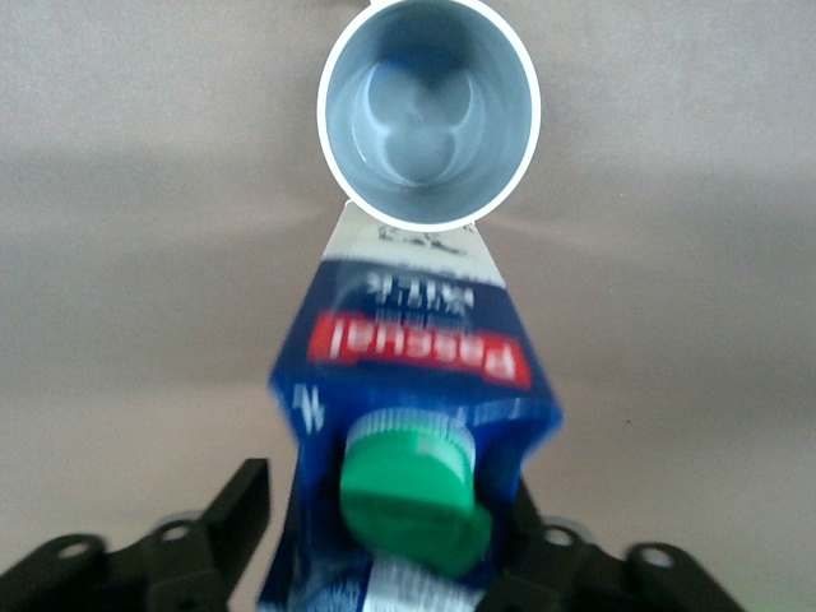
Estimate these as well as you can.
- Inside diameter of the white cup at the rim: 7.6 centimetres
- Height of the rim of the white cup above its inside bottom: 10.0 centimetres
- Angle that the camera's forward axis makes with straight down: 20 degrees
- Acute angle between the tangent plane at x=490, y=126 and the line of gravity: 6 degrees
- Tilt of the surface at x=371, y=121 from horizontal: 11 degrees
